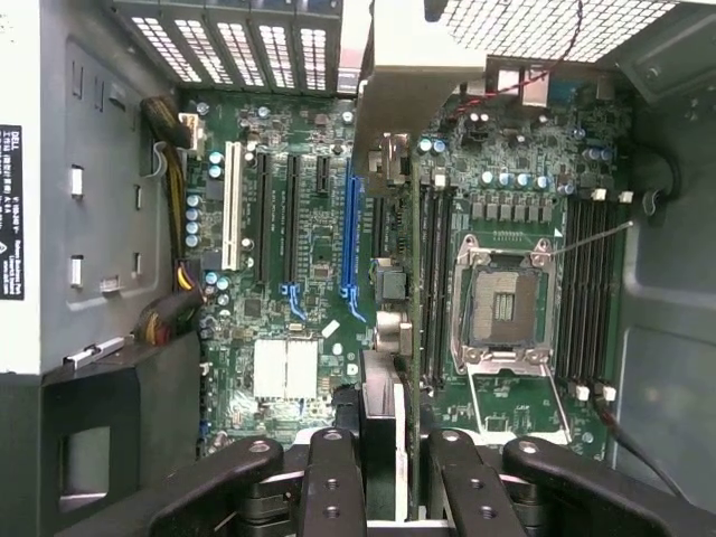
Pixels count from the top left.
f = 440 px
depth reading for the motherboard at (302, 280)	31.4cm
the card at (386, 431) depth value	11.3cm
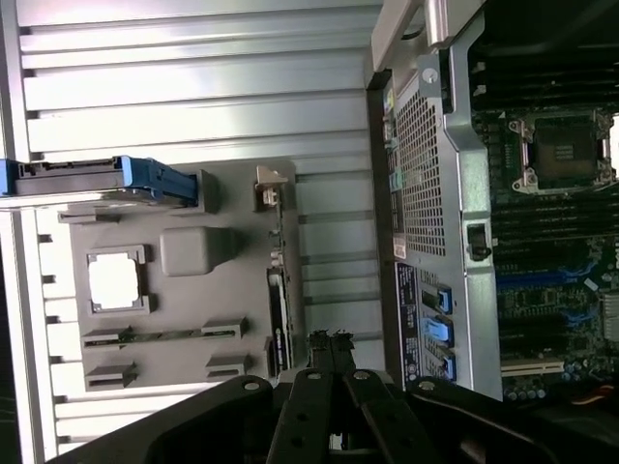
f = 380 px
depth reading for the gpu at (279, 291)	29.1cm
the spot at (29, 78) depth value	36.7cm
